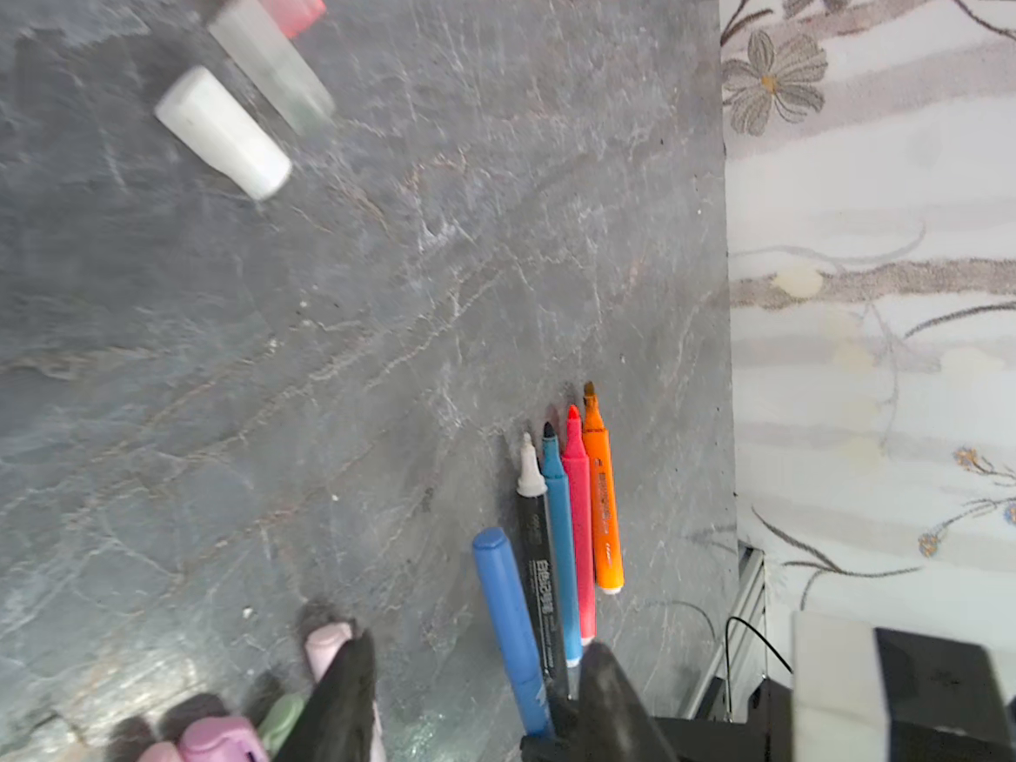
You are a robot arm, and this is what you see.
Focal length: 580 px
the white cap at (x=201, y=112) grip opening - 16 millimetres.
